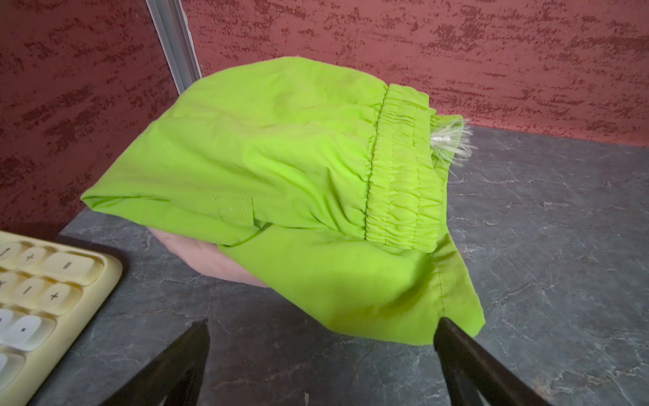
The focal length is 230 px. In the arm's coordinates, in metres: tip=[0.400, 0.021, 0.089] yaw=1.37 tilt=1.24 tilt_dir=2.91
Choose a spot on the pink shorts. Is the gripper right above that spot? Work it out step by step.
Pink shorts: pixel (210, 256)
Where the gripper would land: (310, 374)
Error right in the picture ≈ -0.076 m
Error up in the picture ≈ 0.061 m
Picture right, in the arm's axes = (cos(yaw), sin(yaw)) = (cos(1.37), sin(1.37)) = (0.199, 0.980)
Picture up, in the arm's axes = (-sin(yaw), cos(yaw)) = (-0.980, 0.199)
Move = error right · picture right + error up · picture up = -0.076 · (0.199, 0.980) + 0.061 · (-0.980, 0.199) = (-0.075, -0.062) m
New position = tip + move = (0.400, 0.021) + (-0.075, -0.062) = (0.325, -0.041) m
Distance to move = √((-0.075)² + (-0.062)²) = 0.097 m
Lined up (within 0.02 m)? 0.097 ≥ 0.02, so no
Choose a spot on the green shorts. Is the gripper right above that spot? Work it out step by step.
Green shorts: pixel (281, 158)
Where the gripper would land: (310, 374)
Error right in the picture ≈ -0.027 m
Error up in the picture ≈ 0.101 m
Picture right, in the arm's axes = (cos(yaw), sin(yaw)) = (cos(1.37), sin(1.37)) = (0.199, 0.980)
Picture up, in the arm's axes = (-sin(yaw), cos(yaw)) = (-0.980, 0.199)
Move = error right · picture right + error up · picture up = -0.027 · (0.199, 0.980) + 0.101 · (-0.980, 0.199) = (-0.104, -0.006) m
New position = tip + move = (0.400, 0.021) + (-0.104, -0.006) = (0.296, 0.015) m
Distance to move = √((-0.104)² + (-0.006)²) = 0.104 m
Lined up (within 0.02 m)? 0.104 ≥ 0.02, so no
